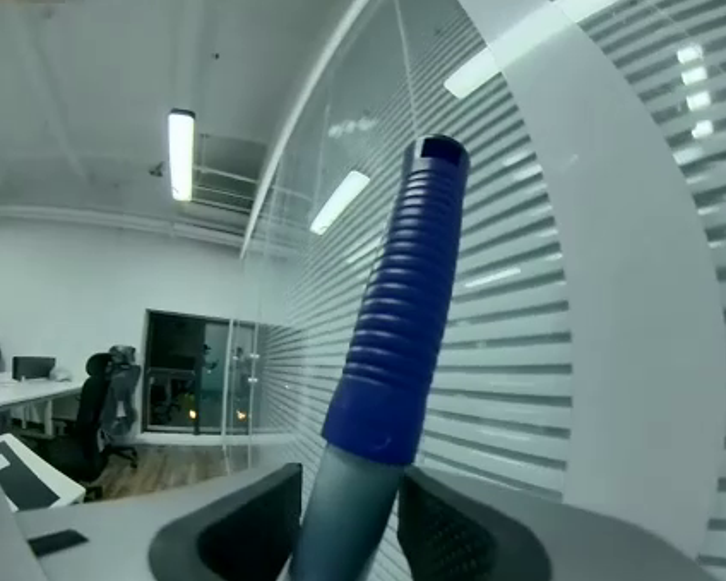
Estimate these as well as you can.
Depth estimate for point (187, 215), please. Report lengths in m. 3.486 meters
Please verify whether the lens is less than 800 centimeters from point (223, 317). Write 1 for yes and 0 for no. 1
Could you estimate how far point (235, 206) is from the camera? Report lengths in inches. 140.8 inches
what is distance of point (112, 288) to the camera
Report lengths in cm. 288.8 centimeters
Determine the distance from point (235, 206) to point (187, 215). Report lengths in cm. 79.5 centimeters
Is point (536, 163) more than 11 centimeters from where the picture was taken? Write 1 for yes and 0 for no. 1
